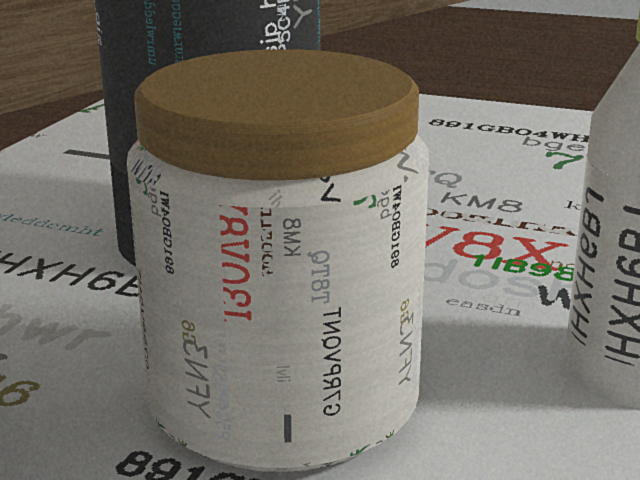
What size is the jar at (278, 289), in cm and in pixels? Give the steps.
Physical size: about 12.6 cm
Endpoints: (278, 49), (278, 471)
Size in the image = 471 - 49 = 422 px
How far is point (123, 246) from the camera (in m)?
0.420
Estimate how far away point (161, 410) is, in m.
0.298
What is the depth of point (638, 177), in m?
0.294
